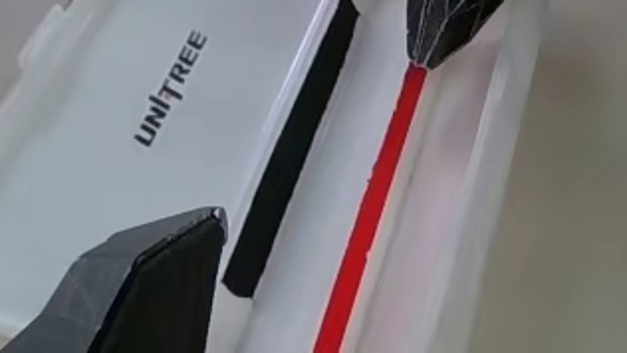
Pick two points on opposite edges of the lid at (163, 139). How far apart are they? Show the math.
True span ≈ 8.7 cm
Edges: (23, 56), (252, 191)
Apparent span = √((252 - 23)² + (191 - 56)²) = 266 px
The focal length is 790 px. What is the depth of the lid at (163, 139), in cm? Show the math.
Depth = focal length × true span / apparent span = 790 × 8.7 / 266 = 25.8 cm
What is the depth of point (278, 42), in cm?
28.8
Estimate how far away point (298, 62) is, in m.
0.29
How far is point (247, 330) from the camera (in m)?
0.24
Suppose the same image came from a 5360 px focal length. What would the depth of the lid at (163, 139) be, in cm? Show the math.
Depth = focal length × true span / apparent span = 5360 × 8.7 / 266 = 175.3 cm
